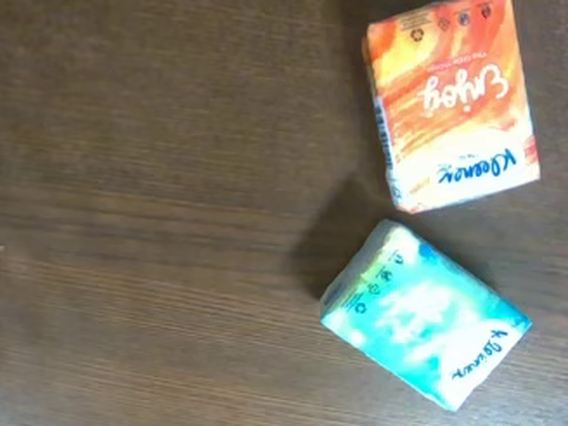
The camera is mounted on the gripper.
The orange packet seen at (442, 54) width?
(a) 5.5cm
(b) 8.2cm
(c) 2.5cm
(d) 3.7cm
a

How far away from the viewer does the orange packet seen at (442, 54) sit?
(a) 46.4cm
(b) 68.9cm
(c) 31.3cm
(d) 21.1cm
d

